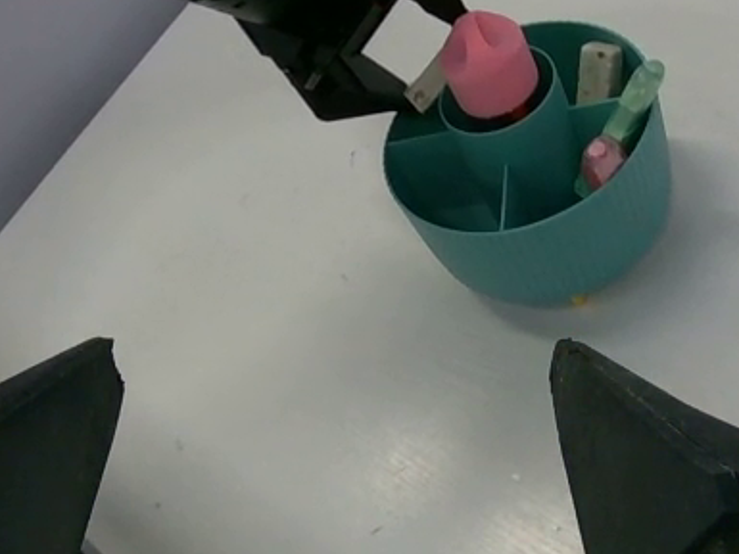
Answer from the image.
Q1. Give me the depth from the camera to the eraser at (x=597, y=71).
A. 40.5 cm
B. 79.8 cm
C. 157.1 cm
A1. A

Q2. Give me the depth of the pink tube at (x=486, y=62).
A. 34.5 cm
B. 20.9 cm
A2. A

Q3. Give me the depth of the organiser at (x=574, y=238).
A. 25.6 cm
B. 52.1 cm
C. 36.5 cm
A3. C

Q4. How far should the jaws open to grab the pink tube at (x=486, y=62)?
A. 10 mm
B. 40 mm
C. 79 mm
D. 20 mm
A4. B

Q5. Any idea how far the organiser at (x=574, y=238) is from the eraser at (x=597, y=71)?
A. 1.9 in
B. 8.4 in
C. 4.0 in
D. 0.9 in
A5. C

